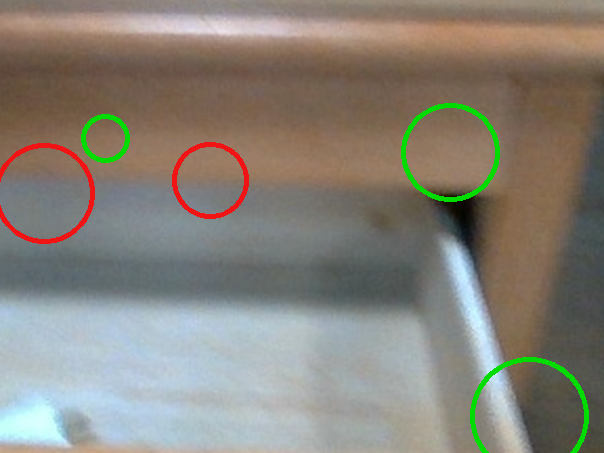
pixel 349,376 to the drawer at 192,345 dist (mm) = 92
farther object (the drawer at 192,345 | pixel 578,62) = drawer at 192,345
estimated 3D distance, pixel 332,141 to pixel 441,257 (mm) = 96
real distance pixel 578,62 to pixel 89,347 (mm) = 297
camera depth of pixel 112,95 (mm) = 395
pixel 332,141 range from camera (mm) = 411
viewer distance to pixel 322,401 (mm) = 444
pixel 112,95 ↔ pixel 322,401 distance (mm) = 192
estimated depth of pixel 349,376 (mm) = 461
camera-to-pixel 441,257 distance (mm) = 459
